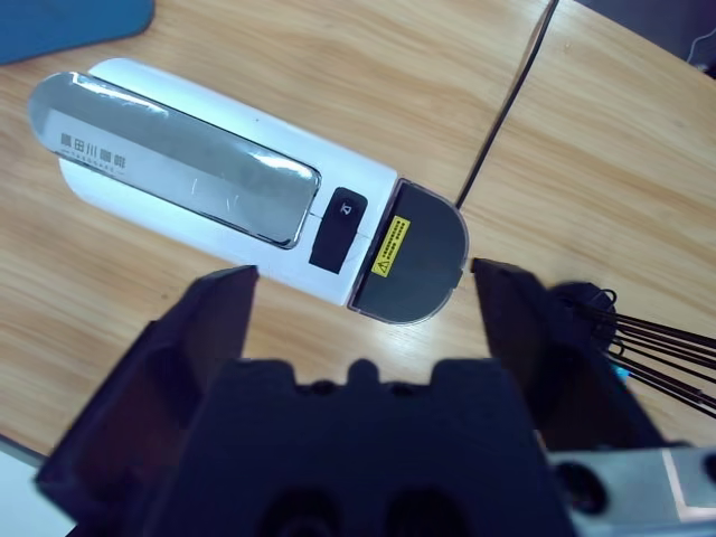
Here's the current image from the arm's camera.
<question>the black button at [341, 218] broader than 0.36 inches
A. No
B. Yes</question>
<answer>B</answer>
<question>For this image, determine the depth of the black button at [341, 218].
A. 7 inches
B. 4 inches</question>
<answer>A</answer>
